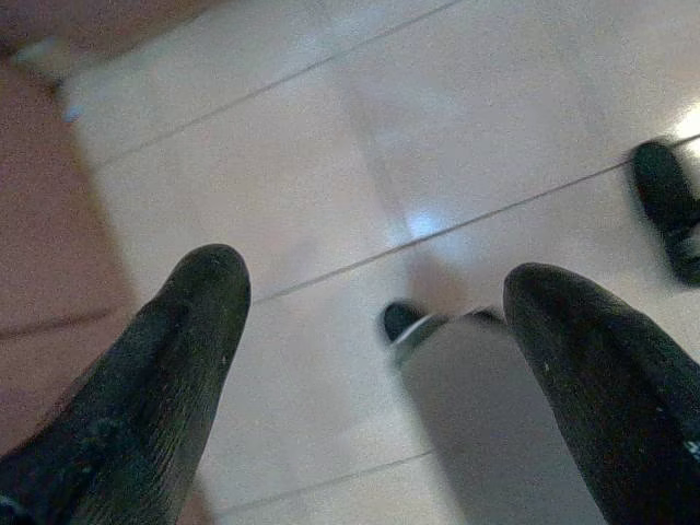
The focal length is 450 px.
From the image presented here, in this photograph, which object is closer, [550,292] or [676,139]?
[550,292]

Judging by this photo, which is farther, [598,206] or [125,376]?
[598,206]

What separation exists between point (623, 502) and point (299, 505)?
2.259 feet

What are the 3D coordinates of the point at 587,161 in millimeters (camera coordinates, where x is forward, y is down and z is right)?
(596, -138, 321)

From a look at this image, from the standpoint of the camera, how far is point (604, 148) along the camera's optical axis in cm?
59.3

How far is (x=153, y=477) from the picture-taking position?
0.200ft

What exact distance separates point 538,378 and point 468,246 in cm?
54.2

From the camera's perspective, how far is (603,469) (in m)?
0.070

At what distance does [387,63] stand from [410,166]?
0.153 metres

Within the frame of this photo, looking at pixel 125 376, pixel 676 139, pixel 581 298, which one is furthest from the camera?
pixel 676 139

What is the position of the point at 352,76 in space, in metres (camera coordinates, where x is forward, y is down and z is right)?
(0.636, -0.271, -0.001)

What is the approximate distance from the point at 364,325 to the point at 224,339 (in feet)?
1.833

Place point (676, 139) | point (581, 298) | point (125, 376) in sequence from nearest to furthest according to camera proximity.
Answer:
point (125, 376) < point (581, 298) < point (676, 139)

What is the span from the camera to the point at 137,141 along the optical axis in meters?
0.688

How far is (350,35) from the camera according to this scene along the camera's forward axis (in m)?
0.636

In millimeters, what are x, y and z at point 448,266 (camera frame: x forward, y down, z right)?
(621, 6, 135)

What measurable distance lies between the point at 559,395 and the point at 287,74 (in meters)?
0.657

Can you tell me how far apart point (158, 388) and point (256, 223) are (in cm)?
61.3

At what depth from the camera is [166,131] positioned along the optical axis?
0.679 meters

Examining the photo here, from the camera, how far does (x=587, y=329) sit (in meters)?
0.074

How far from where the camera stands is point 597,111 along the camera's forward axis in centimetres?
59.2

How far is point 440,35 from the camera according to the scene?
620mm
